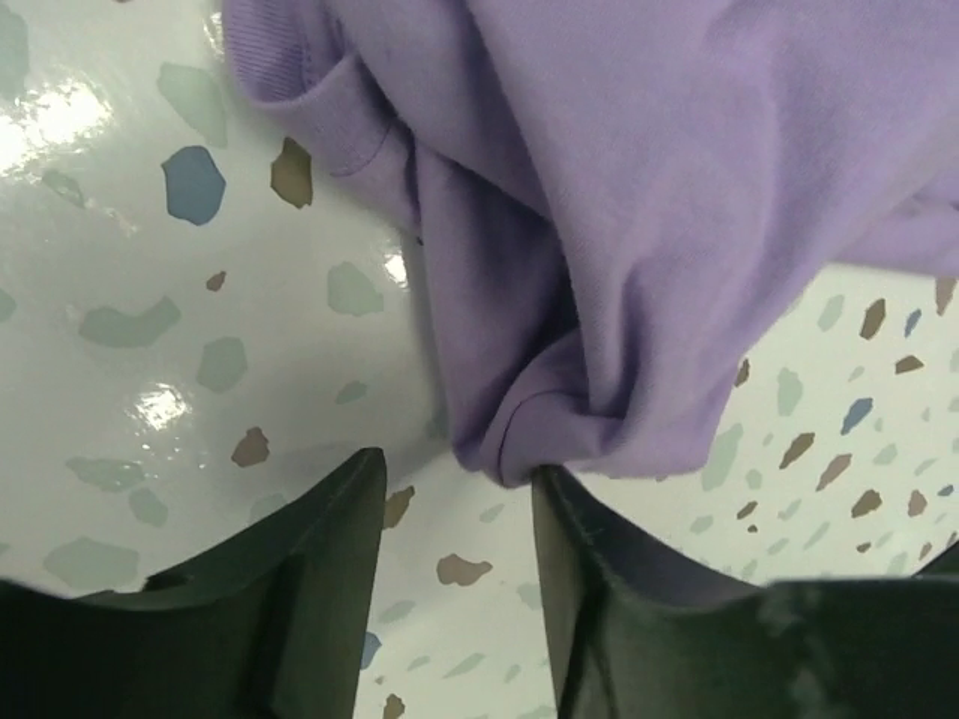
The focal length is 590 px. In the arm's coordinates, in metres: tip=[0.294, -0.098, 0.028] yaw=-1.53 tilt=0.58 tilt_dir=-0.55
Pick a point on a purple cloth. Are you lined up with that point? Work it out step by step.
Purple cloth: pixel (624, 179)
Where the gripper would land: (442, 438)
Offset right in the picture: about 0.020 m
Offset up in the picture: about 0.070 m
Picture right, in the arm's axes = (cos(yaw), sin(yaw)) = (cos(-1.53), sin(-1.53)) = (0.041, -0.999)
Picture up, in the arm's axes = (-sin(yaw), cos(yaw)) = (0.999, 0.041)
Move = offset right * picture right + offset up * picture up = 0.020 * (0.041, -0.999) + 0.070 * (0.999, 0.041) = (0.071, -0.017) m
New position = tip + move = (0.294, -0.098) + (0.071, -0.017) = (0.365, -0.115) m
Distance to move = sqrt(0.071^2 + (-0.017)^2) = 0.073 m
Lined up (within 0.02 m)? 0.073 >= 0.02, so no
